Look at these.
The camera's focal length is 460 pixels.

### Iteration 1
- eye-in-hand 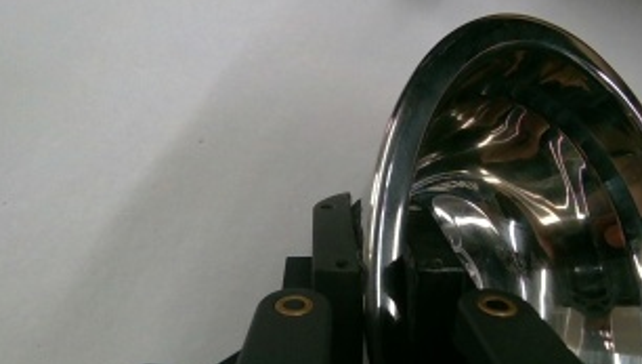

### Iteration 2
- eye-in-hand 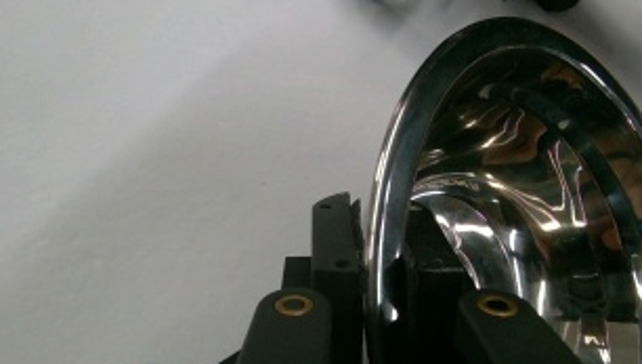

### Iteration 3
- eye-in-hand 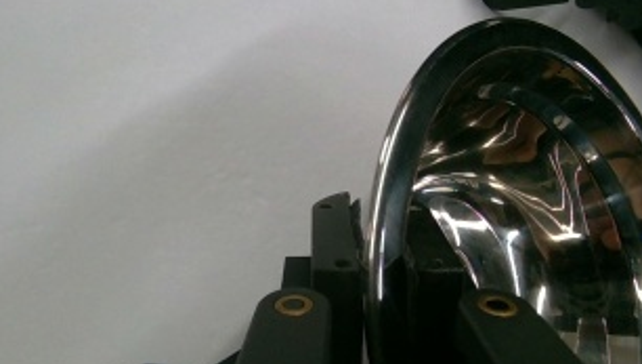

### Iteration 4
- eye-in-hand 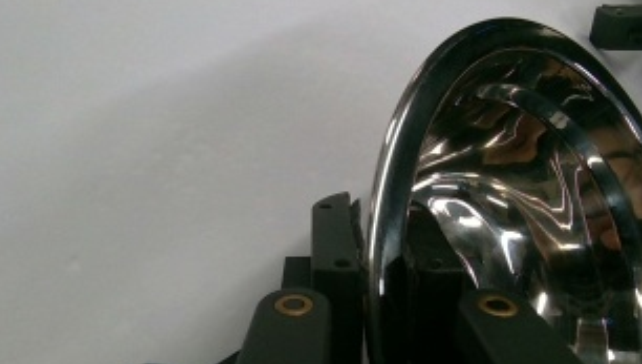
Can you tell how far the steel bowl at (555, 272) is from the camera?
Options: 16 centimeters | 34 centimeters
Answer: 16 centimeters
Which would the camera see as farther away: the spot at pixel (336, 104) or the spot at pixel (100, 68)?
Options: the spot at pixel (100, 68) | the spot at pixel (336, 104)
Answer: the spot at pixel (336, 104)
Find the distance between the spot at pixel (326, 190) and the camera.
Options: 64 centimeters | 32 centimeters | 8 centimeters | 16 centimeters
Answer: 16 centimeters
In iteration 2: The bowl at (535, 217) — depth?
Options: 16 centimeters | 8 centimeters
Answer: 16 centimeters
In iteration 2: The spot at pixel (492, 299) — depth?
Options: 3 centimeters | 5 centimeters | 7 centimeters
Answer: 7 centimeters
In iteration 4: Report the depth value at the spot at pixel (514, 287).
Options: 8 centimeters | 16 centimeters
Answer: 16 centimeters
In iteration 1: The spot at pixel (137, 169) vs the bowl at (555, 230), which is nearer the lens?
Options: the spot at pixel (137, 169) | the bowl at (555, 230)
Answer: the spot at pixel (137, 169)
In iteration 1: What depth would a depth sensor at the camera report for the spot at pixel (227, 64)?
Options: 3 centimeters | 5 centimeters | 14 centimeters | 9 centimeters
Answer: 14 centimeters
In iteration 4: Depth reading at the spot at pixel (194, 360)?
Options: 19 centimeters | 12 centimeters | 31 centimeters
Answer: 12 centimeters
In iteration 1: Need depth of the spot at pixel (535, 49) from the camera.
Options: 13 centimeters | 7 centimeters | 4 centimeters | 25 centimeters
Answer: 13 centimeters
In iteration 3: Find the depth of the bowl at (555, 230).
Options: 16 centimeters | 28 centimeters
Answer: 16 centimeters
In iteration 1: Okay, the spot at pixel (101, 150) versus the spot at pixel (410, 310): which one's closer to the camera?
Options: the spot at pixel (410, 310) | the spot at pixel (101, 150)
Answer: the spot at pixel (410, 310)
